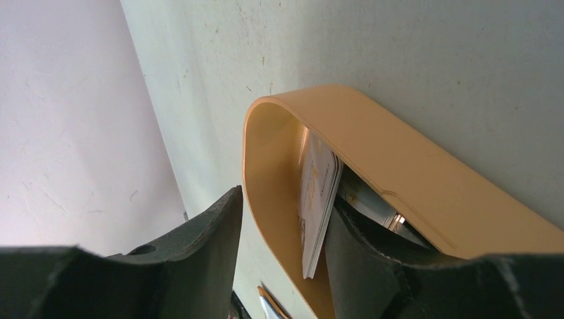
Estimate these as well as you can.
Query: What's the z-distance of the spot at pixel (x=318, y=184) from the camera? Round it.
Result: 14 centimeters from the camera.
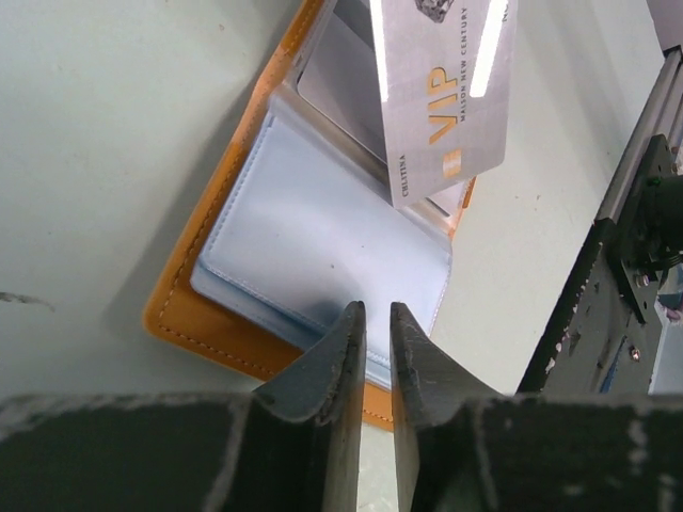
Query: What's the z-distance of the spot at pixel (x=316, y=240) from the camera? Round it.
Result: 15 centimeters from the camera.
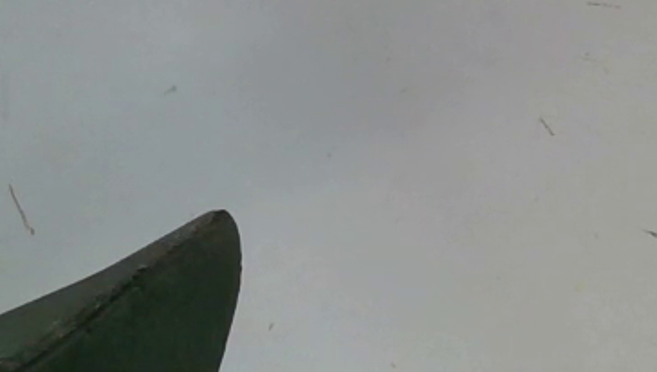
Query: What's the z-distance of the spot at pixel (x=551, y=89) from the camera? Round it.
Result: 35 centimeters from the camera.
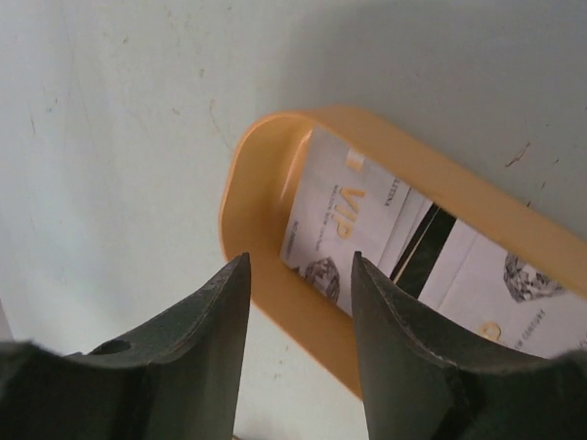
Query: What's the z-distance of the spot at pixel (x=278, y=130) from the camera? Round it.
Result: 19 centimeters from the camera.
